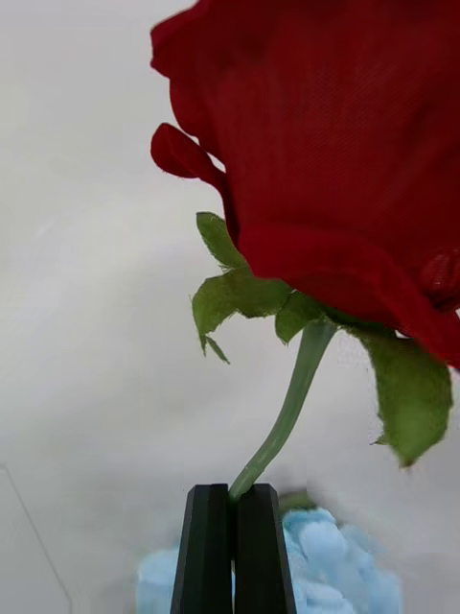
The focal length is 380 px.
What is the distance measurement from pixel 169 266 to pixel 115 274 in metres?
0.03

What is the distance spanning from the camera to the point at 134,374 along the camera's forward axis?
0.23 m

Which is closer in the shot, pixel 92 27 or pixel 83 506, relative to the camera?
pixel 92 27

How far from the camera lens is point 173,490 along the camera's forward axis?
0.24 meters

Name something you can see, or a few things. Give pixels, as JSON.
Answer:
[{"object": "red artificial rose", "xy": [325, 162]}]

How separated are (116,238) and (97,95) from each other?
2.97 inches

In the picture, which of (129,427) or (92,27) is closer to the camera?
(92,27)

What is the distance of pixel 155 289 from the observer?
0.715 ft

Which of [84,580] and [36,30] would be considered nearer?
[36,30]

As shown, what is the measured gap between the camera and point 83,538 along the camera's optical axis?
0.840 feet

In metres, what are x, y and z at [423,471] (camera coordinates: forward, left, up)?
(0.229, -0.122, -0.100)

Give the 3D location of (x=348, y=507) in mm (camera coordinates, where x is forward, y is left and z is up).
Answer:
(238, -78, -127)

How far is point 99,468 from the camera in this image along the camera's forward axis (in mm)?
244

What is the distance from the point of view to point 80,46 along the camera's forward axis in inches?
7.66

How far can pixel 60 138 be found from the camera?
205 mm

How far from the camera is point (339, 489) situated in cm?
23.6

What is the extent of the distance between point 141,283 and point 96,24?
0.446ft

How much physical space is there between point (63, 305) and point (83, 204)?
0.06m
